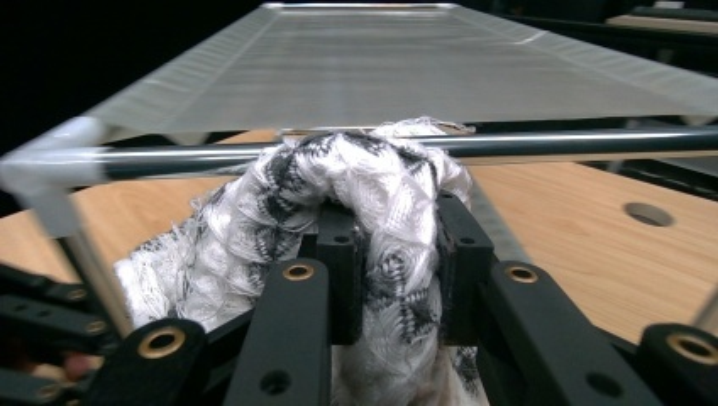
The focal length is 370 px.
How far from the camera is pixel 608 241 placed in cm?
38.0

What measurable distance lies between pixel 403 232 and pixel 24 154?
0.110m

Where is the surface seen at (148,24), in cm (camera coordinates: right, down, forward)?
(-55.2, -46.9, 95.9)

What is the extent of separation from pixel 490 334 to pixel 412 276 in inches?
0.72

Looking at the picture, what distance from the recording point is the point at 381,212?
8.0 cm

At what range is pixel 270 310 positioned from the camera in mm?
59

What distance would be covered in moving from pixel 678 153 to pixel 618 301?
0.224 m

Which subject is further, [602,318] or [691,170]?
[691,170]

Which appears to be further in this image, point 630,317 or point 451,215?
point 630,317

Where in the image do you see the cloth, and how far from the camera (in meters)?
[356, 185], 0.081 meters

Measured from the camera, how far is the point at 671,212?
425mm

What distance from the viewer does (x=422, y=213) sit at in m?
0.080

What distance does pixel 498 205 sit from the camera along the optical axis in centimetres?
43.7

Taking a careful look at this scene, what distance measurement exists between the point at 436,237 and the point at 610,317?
0.298 meters

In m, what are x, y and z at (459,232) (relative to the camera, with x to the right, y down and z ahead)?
(0.022, 0.006, 0.079)

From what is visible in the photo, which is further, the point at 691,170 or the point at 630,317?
the point at 691,170

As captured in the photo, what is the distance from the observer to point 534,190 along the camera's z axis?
18.34 inches

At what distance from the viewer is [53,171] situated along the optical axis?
104mm

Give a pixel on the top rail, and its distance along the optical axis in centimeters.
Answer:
(524, 146), 11.9 centimeters
